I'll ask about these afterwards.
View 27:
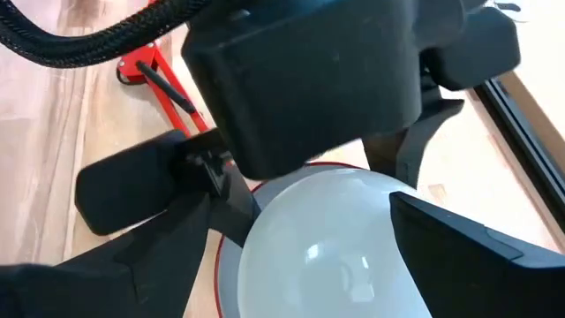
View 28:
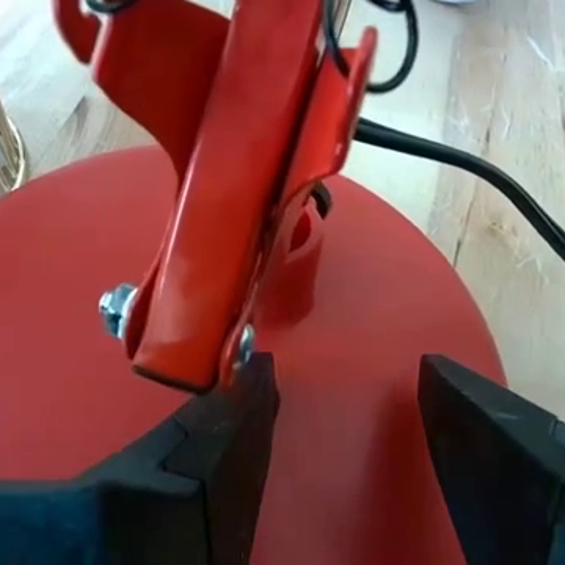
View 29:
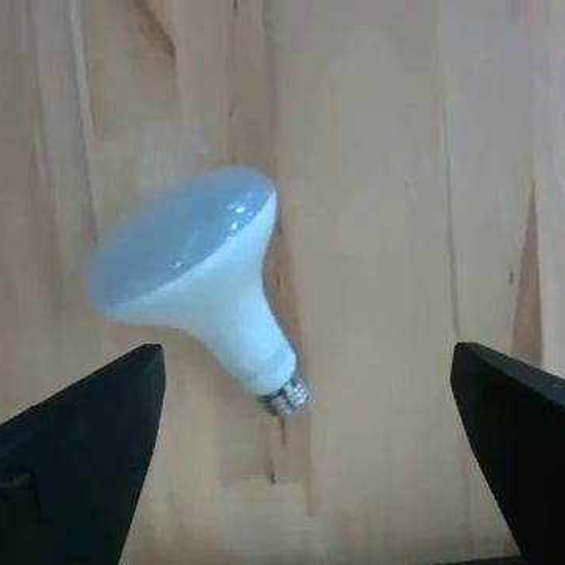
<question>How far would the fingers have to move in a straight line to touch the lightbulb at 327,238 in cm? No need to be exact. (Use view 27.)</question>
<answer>2 cm</answer>
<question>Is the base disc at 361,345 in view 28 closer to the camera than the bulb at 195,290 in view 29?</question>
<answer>Yes</answer>
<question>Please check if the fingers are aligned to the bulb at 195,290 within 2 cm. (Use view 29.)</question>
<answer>No</answer>
